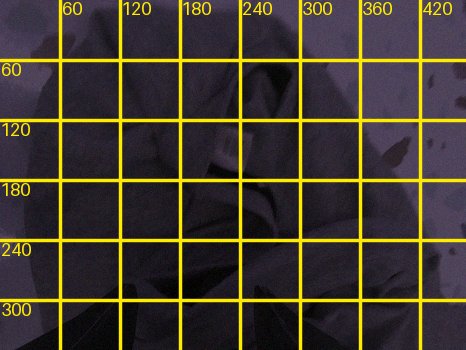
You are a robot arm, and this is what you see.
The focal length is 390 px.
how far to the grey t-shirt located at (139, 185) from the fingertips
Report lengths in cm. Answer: Distance is 8.1 cm.
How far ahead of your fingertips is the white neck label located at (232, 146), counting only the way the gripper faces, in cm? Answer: Estimated 8.4 cm.
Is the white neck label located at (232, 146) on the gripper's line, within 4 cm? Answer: Yes.
